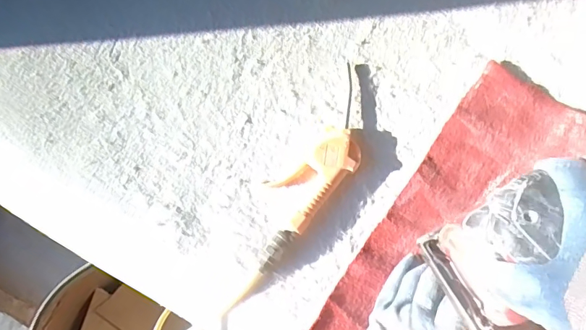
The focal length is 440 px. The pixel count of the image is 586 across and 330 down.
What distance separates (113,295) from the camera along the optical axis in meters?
1.02

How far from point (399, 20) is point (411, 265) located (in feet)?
1.02

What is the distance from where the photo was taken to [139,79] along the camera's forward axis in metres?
0.55

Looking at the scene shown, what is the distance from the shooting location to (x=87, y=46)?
558 millimetres

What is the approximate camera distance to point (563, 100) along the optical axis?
525mm

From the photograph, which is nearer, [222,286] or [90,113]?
[222,286]

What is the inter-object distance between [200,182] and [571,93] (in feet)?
1.48

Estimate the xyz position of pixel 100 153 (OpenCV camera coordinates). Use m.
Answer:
(-0.228, -0.014, 0.526)

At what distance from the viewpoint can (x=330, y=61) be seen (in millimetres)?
555

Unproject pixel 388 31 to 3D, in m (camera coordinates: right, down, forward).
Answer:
(0.122, -0.171, 0.566)

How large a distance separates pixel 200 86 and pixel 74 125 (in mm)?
158

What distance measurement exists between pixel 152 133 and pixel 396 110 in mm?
296

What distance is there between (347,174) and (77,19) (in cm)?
41.8

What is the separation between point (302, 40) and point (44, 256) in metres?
1.05

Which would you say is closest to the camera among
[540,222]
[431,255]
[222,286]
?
[540,222]

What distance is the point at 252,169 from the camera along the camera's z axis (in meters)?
0.52

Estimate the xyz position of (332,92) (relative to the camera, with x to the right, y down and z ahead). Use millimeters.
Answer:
(48, -89, 543)

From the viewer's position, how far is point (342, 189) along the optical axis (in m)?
0.50

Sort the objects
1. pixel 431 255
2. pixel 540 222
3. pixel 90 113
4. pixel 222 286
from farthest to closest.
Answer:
pixel 90 113 > pixel 222 286 > pixel 431 255 > pixel 540 222

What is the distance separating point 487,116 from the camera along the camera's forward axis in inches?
20.44

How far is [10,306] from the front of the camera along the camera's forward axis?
1.21 m

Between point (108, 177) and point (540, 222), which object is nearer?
point (540, 222)
